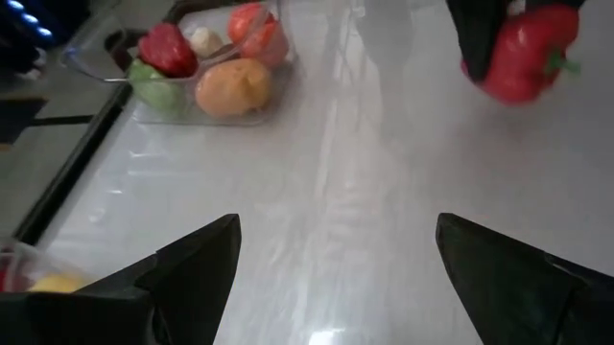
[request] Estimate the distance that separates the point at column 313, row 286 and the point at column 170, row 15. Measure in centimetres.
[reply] The distance of the point at column 313, row 286 from the point at column 170, row 15 is about 55.2 cm.
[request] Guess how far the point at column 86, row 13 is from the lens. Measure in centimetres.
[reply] The distance from the camera to the point at column 86, row 13 is 282.2 cm.
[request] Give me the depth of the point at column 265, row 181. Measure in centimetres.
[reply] From the viewpoint of this photo, the point at column 265, row 181 is 33.0 cm away.
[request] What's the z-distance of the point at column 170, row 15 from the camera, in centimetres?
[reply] The point at column 170, row 15 sits 56.2 cm from the camera.
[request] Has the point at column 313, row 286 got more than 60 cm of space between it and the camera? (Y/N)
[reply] N
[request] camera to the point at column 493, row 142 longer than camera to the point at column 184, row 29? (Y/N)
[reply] N
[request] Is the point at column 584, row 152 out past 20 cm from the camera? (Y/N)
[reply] Y
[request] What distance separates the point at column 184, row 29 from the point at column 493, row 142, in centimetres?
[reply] The distance separating the point at column 184, row 29 and the point at column 493, row 142 is roughly 52.8 cm.
